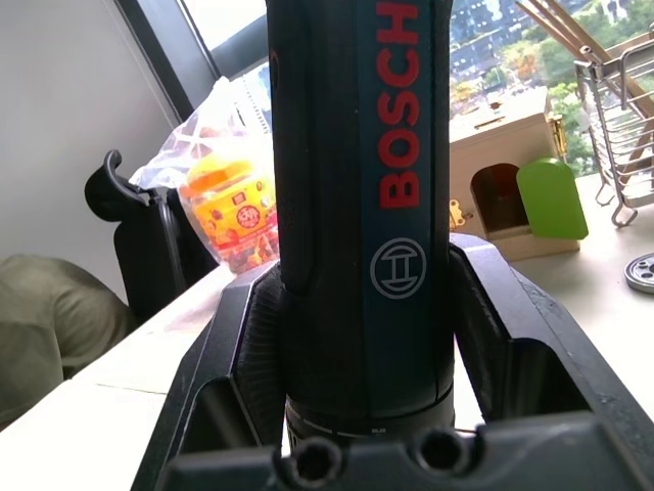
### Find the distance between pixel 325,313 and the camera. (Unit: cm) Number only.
7.3

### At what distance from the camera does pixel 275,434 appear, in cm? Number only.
7.2

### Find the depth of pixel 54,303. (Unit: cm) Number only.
77.7

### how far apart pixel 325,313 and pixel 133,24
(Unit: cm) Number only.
124.9

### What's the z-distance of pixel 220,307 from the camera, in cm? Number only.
7.6

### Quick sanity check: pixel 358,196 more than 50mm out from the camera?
yep

